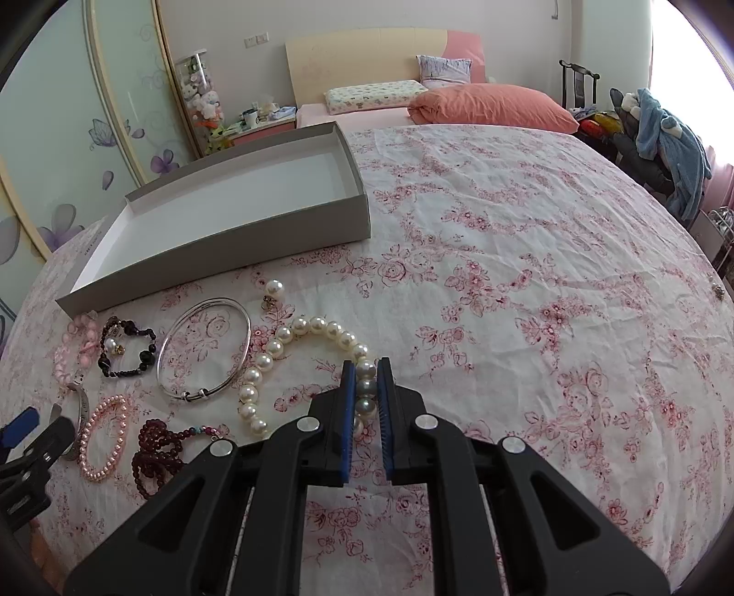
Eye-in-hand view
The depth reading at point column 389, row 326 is 14.5 centimeters.
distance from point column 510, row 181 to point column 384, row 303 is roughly 19.1 centimeters
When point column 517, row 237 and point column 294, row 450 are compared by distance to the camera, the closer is point column 294, row 450.
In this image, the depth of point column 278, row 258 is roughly 18.8 centimeters.
